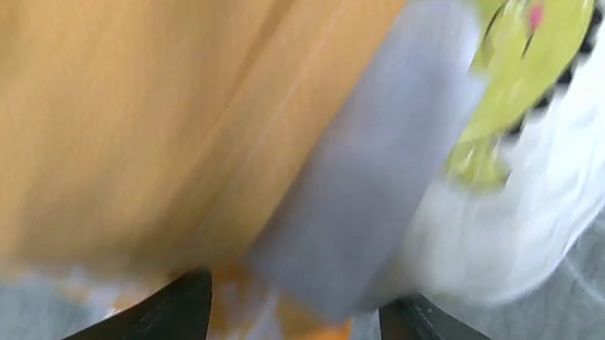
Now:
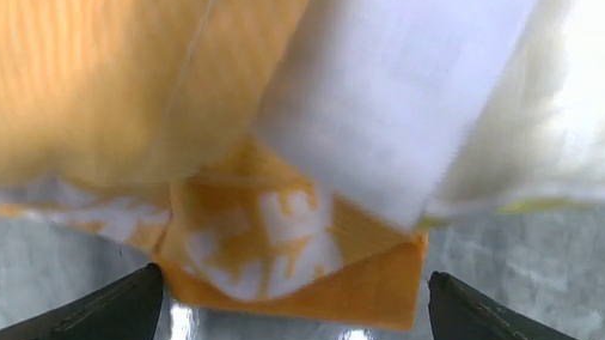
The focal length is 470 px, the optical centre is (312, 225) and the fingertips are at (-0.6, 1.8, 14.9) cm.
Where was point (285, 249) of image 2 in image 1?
[238, 329]
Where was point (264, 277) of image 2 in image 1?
out of view
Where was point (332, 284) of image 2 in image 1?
out of view
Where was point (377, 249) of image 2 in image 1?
[311, 332]
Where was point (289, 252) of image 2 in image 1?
[241, 331]
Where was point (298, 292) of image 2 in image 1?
out of view
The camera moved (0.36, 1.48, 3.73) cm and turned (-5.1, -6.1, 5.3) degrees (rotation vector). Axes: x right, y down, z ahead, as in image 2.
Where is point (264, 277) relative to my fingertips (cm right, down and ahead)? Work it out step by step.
Match in image 1: out of view, so can't triangulate
Estimated depth ≈ 14.1 cm
Right of the camera = (x - centre x) * depth / focal length = (264 - 312) * 14.1 / 470 = -1.4 cm
Down from the camera = (y - centre y) * depth / focal length = (277 - 225) * 14.1 / 470 = 1.6 cm
Offset = (right, down, depth) - fingertips = (-1.4, 1.6, 14.1) - (-0.6, 1.8, 14.9) = (-0.8, -0.2, -0.8) cm
Between the fingers? yes
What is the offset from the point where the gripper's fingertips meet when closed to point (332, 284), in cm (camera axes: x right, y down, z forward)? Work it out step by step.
Match in image 1: out of view, so can't triangulate
Estimated depth ≈ 15.5 cm
Right of the camera = (x - centre x) * depth / focal length = (332 - 312) * 15.5 / 470 = 0.7 cm
Down from the camera = (y - centre y) * depth / focal length = (284 - 225) * 15.5 / 470 = 1.9 cm
Offset = (right, down, depth) - fingertips = (0.7, 1.9, 15.5) - (-0.6, 1.8, 14.9) = (1.3, 0.1, 0.6) cm
Between the fingers? yes
